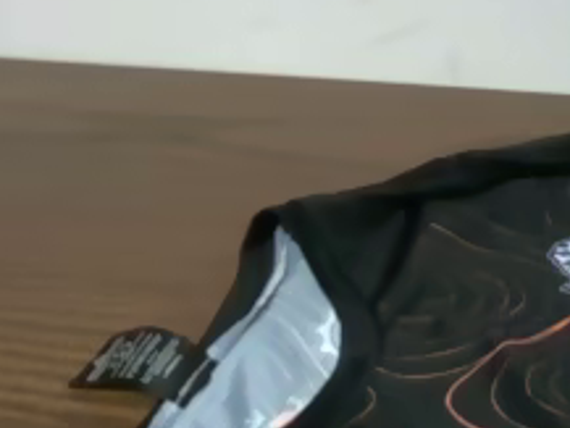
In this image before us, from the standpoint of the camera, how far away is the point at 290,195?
0.49m

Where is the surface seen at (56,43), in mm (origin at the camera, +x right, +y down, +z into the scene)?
(-160, -125, 680)

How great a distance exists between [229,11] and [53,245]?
235 mm

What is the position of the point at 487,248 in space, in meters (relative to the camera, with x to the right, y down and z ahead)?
(0.101, 0.017, 0.417)

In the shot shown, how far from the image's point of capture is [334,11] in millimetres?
603

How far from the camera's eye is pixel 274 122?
57.8cm

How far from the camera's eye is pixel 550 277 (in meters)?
0.39

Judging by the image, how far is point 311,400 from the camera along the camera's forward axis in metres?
0.33

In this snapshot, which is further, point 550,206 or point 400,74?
point 400,74

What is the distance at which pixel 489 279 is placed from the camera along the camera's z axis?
39.7 cm

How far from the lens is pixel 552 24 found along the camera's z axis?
56.0cm

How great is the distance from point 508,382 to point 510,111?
27.2 centimetres

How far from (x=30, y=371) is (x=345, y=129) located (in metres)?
0.25

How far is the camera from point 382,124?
1.848ft

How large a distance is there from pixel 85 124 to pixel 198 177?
11.0 cm

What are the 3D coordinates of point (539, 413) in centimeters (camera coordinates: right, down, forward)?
(10.0, 7.9, 32.4)

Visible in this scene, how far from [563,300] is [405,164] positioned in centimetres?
16.2

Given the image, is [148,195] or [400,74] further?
[400,74]

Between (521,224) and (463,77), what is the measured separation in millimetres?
195

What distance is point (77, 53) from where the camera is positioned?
68.1cm
